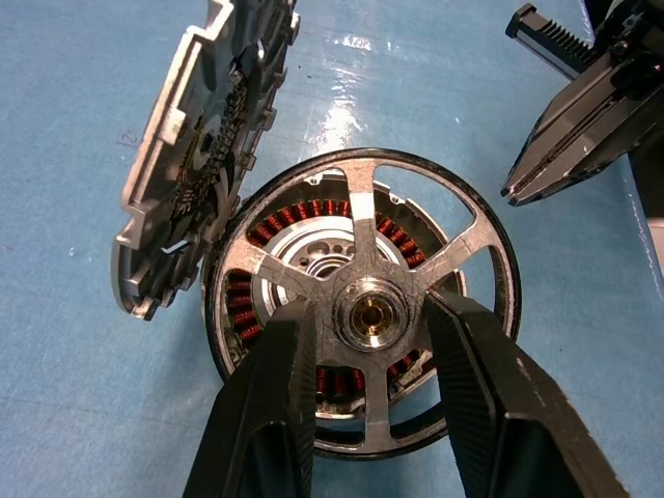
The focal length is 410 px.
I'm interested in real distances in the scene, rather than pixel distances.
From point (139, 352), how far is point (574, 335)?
0.190 metres

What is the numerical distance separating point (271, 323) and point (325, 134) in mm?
168

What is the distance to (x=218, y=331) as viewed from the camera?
0.107m

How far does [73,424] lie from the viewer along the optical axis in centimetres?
14.9

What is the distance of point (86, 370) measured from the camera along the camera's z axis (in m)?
0.157

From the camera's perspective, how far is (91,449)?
0.479ft

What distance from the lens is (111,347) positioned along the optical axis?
0.162 meters

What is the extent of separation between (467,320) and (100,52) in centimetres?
25.8

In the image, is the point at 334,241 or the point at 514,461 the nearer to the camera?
the point at 514,461

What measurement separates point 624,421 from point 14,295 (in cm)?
26.2

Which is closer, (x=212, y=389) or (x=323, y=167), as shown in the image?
(x=323, y=167)

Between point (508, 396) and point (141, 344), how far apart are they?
0.479 feet

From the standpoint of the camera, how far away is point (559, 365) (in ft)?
0.595

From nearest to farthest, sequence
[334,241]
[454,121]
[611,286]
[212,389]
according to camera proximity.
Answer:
[334,241]
[212,389]
[611,286]
[454,121]

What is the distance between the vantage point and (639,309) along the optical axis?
0.664 feet

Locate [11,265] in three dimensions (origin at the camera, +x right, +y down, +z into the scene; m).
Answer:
(-0.137, 0.006, 0.172)

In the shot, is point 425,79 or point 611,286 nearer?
point 611,286

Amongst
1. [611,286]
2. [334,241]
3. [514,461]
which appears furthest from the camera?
[611,286]

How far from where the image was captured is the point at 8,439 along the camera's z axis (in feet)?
0.475

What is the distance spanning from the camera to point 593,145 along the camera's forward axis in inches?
5.30

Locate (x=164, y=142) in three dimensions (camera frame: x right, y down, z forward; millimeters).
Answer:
(-30, -19, 72)

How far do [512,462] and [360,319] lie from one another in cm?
4.4

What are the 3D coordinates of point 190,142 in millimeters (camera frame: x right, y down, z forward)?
(-29, -22, 83)
